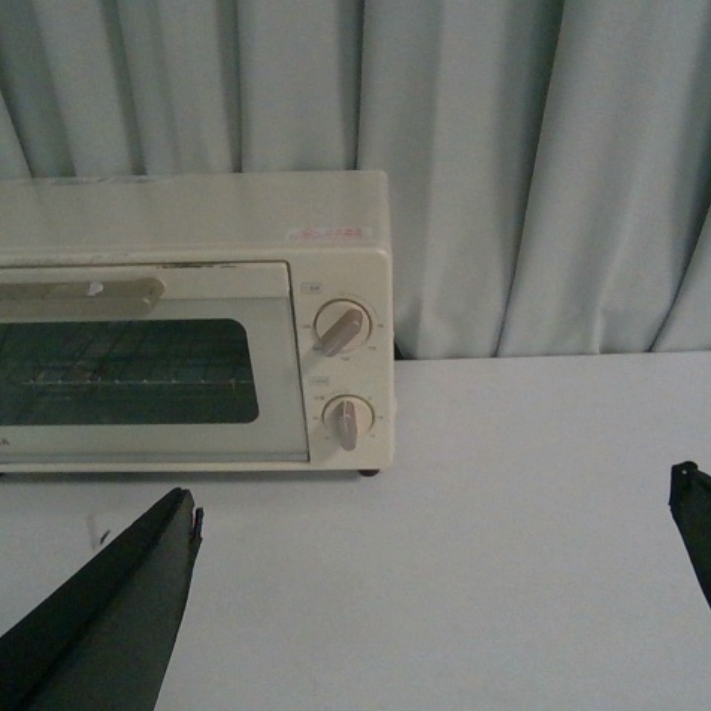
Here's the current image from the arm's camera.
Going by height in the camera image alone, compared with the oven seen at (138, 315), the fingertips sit lower.
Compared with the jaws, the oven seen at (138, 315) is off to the left.
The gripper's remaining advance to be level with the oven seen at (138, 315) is 10 inches.
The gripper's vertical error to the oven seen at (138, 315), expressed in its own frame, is 3 inches down.
